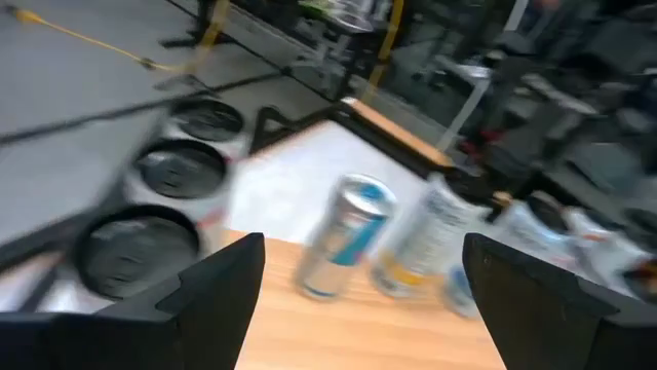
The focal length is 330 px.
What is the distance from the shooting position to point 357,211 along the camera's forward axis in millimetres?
266

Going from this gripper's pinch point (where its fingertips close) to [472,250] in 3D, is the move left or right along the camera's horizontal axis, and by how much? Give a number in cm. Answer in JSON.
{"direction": "right", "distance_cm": 3.3}

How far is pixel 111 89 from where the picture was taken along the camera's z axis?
200.4 centimetres

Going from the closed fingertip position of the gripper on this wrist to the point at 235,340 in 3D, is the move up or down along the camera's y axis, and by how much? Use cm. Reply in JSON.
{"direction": "down", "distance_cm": 1.9}

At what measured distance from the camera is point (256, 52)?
3201mm

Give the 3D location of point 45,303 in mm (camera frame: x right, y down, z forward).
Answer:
(-257, 103, 295)

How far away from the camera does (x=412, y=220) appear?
336mm

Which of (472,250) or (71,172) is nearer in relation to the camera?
(472,250)

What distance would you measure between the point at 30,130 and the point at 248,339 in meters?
1.914

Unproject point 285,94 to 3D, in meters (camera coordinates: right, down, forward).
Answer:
(-0.382, -0.792, 2.780)

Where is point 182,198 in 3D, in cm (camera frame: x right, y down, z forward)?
(-8.2, 0.6, 18.3)

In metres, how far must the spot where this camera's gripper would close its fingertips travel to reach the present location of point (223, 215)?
0.125

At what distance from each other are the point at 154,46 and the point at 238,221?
9.039 ft

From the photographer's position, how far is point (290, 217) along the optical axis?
1.588ft

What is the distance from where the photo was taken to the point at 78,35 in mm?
2320

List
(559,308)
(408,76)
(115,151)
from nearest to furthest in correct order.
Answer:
(559,308), (115,151), (408,76)

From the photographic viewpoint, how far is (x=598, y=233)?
477 millimetres

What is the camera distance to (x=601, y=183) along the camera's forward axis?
3.076ft

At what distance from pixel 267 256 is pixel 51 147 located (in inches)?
68.28

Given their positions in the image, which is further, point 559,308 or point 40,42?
point 40,42

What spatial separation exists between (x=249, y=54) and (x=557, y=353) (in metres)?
3.402

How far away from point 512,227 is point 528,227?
1.7 cm

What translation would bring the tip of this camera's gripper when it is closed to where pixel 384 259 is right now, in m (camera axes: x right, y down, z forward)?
(0.049, 0.060, 0.264)

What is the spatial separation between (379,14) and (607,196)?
2.014 meters

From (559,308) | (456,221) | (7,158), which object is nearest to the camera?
(559,308)

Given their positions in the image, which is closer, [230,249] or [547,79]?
[230,249]

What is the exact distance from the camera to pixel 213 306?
2.78 inches
